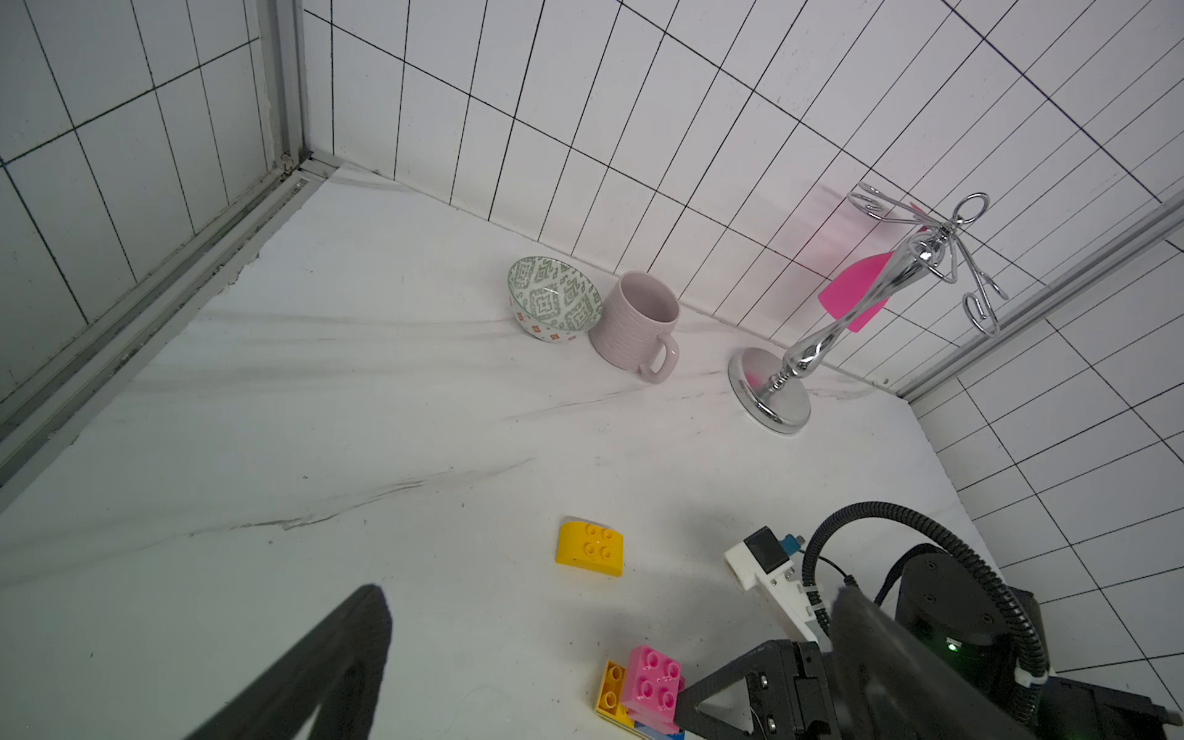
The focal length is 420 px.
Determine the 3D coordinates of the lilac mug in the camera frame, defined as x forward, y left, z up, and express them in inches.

19.5, -1.1, 1.9

